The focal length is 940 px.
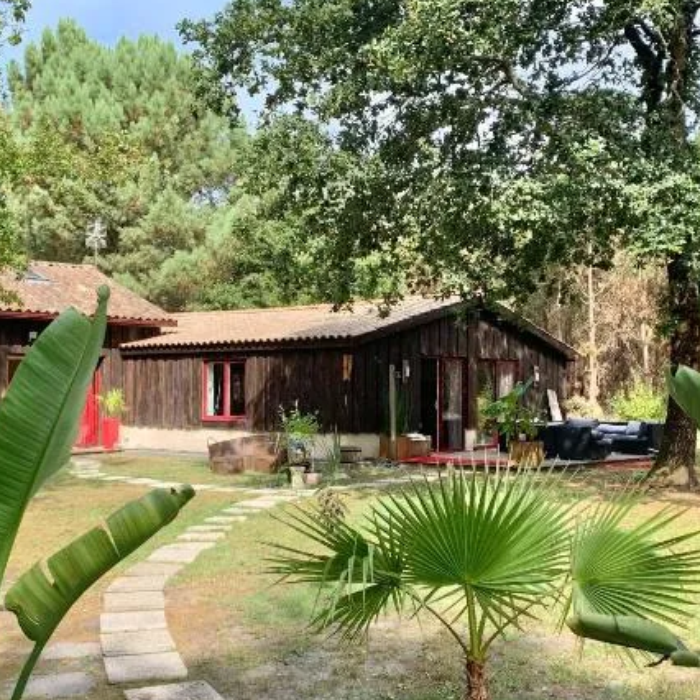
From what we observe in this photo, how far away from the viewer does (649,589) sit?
4065mm

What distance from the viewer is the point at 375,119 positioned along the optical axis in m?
14.6

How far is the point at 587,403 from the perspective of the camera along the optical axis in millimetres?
31771

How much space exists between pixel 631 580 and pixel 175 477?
14.5 m

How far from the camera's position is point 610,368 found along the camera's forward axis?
106ft

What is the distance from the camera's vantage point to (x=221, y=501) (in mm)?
14273

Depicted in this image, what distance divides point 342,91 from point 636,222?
4551mm

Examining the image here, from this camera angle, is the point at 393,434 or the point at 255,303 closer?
the point at 393,434

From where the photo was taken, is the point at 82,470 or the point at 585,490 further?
the point at 82,470

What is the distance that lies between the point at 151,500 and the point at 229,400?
21197 millimetres

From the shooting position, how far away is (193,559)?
9.76 m

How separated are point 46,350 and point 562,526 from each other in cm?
256

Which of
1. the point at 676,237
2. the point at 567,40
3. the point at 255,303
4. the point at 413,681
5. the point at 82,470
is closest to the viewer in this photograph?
the point at 413,681

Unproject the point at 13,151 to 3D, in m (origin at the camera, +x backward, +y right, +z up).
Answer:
(-11.76, -4.19, 2.46)

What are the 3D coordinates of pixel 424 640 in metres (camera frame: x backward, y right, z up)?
(-6.91, 0.56, -2.17)

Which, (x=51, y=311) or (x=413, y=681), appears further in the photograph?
(x=51, y=311)

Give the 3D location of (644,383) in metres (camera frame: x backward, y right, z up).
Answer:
(-30.74, 9.67, -1.11)

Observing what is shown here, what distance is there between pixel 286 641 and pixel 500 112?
9.54 meters

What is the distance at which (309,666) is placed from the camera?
623 cm

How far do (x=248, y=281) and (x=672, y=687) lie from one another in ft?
104

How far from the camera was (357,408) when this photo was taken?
69.1ft

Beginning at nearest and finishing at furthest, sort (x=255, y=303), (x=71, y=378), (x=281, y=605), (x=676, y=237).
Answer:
(x=71, y=378) < (x=281, y=605) < (x=676, y=237) < (x=255, y=303)

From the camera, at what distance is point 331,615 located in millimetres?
4247
